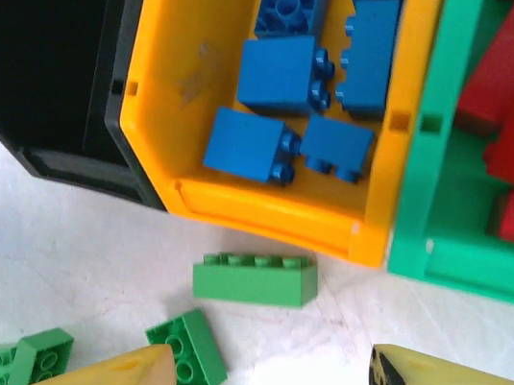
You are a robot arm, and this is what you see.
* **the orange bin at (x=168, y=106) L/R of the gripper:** left
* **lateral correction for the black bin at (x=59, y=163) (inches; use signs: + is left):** 5.3
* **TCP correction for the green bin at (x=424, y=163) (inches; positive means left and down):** [-1.9, -1.4]
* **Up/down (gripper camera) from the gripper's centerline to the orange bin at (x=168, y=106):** up
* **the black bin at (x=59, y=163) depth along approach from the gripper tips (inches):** 6.5
